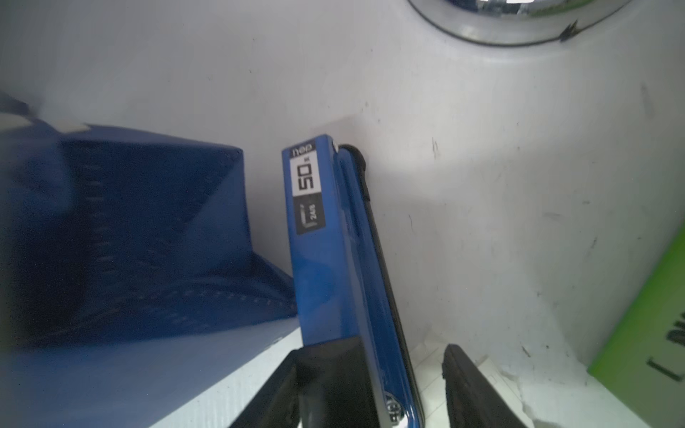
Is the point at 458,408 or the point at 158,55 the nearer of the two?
the point at 458,408

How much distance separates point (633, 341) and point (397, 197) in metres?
0.113

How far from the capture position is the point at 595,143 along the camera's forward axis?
121mm

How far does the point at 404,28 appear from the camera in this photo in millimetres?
147

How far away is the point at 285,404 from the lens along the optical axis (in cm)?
7.1

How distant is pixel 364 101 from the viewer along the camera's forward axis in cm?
14.8

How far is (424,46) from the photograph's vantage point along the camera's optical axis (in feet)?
0.470

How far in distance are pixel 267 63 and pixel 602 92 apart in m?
0.197

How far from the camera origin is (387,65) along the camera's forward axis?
14.7 cm

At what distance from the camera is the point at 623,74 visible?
0.122 meters

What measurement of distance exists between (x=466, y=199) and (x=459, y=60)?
7.6cm

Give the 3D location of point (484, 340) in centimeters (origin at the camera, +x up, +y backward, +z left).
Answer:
(-5.6, -12.2, -6.5)

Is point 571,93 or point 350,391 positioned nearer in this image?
point 350,391

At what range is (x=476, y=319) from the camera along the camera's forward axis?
12.3 centimetres

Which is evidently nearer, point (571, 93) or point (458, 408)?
point (458, 408)

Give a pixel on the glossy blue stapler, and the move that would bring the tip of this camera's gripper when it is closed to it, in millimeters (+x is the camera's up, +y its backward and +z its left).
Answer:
(325,241), offset (44, 0, 17)

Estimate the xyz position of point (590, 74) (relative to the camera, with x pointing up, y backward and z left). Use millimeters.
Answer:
(72, -125, -122)

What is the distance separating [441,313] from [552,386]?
2.26 inches
